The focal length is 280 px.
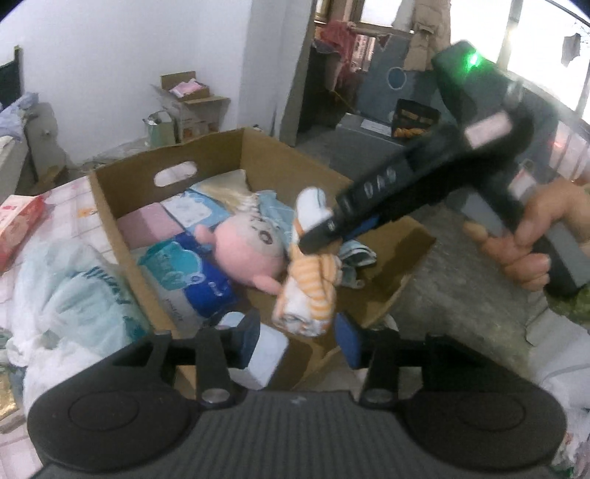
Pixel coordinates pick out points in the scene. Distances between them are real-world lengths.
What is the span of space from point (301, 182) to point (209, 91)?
1482 mm

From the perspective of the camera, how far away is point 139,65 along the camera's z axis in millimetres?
1283

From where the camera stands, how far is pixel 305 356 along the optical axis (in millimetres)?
278

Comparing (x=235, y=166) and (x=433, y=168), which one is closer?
(x=433, y=168)

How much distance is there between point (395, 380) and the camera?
67mm

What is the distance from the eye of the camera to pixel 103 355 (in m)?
0.14

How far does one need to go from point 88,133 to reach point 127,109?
0.32 meters

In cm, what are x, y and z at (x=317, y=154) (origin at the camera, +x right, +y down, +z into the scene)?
(13.3, -66.0, 177.7)

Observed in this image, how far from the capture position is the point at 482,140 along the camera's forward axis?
123 mm

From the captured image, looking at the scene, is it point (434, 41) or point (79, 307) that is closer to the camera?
point (79, 307)

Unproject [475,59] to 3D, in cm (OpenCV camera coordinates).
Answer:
(12.0, -13.0, 12.2)

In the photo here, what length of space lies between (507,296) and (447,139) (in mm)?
1377

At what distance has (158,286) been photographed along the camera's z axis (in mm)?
265

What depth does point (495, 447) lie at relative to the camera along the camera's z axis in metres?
0.03

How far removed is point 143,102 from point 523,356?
2599mm

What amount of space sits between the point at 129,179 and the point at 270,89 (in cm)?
144.8

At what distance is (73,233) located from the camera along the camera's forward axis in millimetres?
350

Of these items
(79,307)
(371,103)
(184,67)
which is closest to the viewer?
(79,307)

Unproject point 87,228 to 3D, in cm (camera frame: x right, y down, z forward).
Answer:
(-35.6, -3.9, 36.5)

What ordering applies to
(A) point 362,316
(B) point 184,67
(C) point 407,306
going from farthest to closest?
(B) point 184,67 > (C) point 407,306 > (A) point 362,316

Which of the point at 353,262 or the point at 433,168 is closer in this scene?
the point at 433,168

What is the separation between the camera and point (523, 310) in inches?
39.95

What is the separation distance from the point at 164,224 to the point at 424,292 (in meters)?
0.99
